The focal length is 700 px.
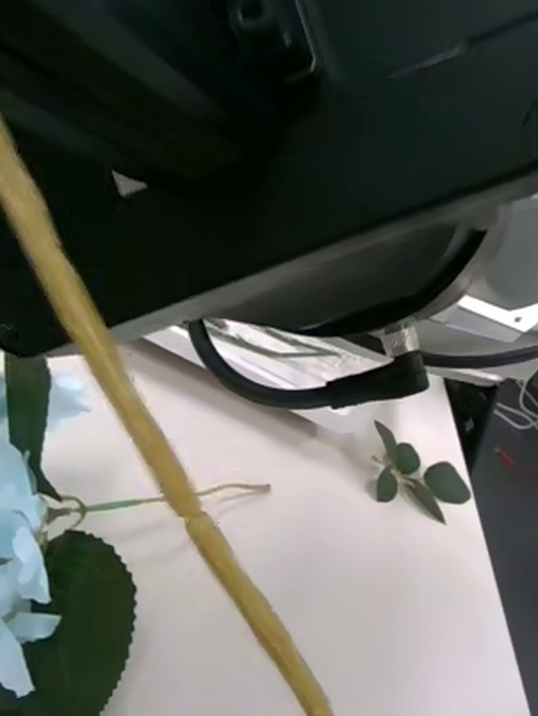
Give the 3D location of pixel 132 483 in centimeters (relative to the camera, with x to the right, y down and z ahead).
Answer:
(-9.8, 9.2, 51.5)

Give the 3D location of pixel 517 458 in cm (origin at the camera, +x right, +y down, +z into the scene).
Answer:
(103.1, 41.9, 281.6)

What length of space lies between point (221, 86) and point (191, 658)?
1.282ft

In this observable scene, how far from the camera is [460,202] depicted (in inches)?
3.71

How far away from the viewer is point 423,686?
48.0cm

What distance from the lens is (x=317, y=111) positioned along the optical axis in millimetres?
100

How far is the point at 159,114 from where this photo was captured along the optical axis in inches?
3.37

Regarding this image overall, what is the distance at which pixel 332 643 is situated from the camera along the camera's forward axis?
1.557 feet

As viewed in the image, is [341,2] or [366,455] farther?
[366,455]

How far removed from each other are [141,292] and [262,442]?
0.534m

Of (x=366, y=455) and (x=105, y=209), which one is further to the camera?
(x=366, y=455)

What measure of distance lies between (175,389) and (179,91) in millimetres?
569

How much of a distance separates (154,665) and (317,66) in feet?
1.231

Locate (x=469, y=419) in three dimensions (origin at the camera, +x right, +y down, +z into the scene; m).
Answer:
(0.299, 0.092, 1.021)

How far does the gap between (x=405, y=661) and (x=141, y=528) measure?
0.212m

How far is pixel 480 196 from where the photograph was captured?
0.310ft

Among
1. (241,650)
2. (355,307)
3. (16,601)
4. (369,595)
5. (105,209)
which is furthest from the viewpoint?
(369,595)

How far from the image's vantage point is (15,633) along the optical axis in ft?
1.111

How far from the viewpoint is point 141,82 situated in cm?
7.9

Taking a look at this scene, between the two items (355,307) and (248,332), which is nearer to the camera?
(355,307)

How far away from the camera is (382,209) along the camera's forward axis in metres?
0.097

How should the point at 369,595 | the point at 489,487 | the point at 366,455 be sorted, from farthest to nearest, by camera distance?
the point at 489,487 > the point at 366,455 > the point at 369,595

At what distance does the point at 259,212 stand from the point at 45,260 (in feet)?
0.134
